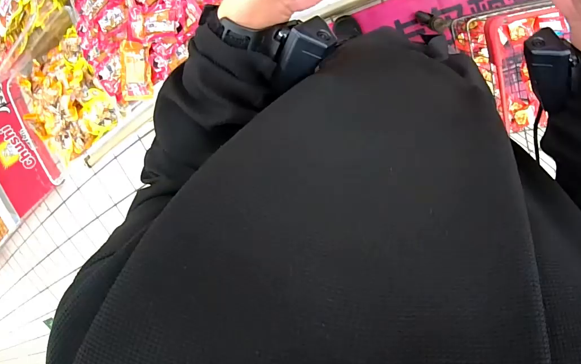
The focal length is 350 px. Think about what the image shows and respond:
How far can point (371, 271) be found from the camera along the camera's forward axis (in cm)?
15.5

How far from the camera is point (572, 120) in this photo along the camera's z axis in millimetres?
205

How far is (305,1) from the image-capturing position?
0.23m

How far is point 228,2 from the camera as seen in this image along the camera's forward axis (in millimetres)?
226

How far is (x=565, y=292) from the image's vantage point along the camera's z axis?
0.14 m

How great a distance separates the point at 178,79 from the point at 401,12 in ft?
3.84

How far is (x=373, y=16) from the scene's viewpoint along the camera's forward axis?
3.903ft

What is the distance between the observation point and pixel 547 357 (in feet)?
0.33

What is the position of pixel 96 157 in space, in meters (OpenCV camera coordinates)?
(-0.529, -0.069, 0.826)

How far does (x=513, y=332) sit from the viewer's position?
11.3cm

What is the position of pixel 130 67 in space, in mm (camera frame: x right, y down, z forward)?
(-296, -201, 552)

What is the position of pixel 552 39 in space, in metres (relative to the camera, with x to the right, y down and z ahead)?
(0.179, -0.109, 0.181)

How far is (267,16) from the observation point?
0.764 ft

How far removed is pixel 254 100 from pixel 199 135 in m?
0.05
